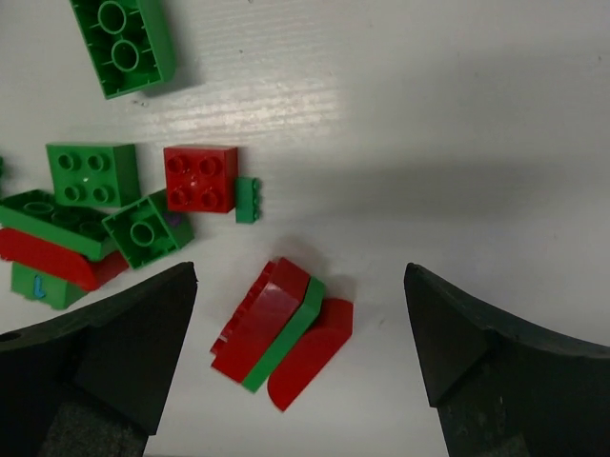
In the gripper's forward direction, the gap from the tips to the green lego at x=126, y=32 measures 3.5 inches.
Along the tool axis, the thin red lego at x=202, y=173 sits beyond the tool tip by 2.0 inches.
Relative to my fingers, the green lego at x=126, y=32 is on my left.
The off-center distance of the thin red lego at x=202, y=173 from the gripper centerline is 1.9 inches to the left.
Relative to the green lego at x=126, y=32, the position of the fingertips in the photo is lower.
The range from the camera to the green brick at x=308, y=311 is 7.1 inches.
